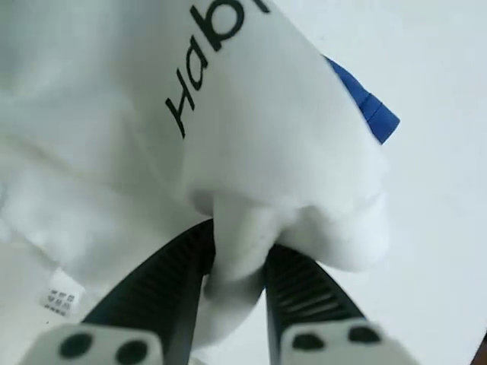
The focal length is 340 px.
Please check if the small white tag at (62, 298)'s width goes beyond 3 cm. Answer yes or no.
No.
